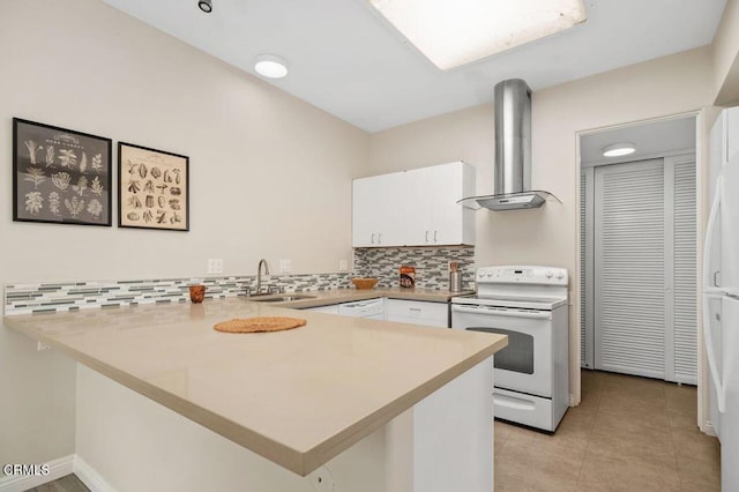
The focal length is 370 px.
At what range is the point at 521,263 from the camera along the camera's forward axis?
3199 millimetres

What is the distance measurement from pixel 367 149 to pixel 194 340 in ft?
11.3

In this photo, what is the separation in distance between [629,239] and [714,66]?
1690 mm

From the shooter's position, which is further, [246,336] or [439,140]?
[439,140]

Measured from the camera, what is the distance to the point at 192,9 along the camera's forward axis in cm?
220

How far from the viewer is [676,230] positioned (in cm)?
345

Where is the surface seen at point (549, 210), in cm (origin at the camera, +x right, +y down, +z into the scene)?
(150, -29, 310)

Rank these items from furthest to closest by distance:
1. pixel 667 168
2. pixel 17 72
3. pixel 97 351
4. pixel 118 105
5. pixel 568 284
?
pixel 667 168
pixel 568 284
pixel 118 105
pixel 17 72
pixel 97 351

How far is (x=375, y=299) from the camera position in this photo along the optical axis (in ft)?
10.7

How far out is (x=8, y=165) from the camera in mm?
1809

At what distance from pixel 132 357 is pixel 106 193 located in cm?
153

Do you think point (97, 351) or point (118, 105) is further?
point (118, 105)

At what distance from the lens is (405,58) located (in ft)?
8.90

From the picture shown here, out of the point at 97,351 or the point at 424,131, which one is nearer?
the point at 97,351

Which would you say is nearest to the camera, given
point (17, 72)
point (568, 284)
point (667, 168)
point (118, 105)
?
point (17, 72)

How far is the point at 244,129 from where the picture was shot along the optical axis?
2.91m

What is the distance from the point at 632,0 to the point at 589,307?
2834 millimetres

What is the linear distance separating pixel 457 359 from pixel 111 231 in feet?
6.93

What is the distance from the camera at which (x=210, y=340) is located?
48.1 inches

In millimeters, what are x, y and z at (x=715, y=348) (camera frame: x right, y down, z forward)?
(1981, 585, 2125)

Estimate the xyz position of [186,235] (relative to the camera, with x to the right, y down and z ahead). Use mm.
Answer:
(-1237, -74, 2508)

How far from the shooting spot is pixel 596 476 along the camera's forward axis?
6.45ft

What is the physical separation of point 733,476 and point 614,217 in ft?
9.37
